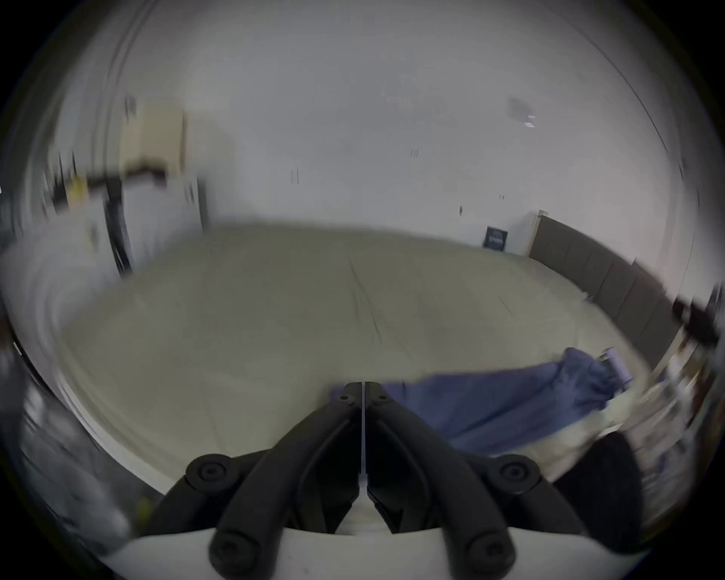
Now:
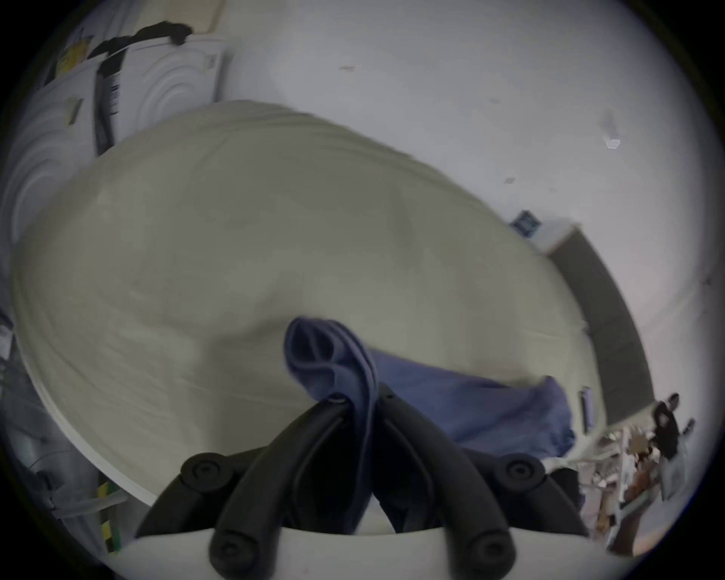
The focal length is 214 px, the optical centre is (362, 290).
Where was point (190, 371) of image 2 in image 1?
[235, 360]
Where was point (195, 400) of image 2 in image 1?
[239, 381]
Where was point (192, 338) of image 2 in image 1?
[236, 337]
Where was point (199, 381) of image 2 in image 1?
[242, 368]
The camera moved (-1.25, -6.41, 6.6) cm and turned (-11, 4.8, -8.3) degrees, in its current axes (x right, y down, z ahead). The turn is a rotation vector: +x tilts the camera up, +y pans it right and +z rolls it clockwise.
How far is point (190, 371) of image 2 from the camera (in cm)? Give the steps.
Same point in image 1: (235, 360)
Lens distortion: too large to triangulate
Depth by eye: about 16.4 cm
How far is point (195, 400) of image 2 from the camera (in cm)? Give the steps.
Same point in image 1: (239, 381)
Lens distortion: too large to triangulate
Depth by eye: about 15.2 cm
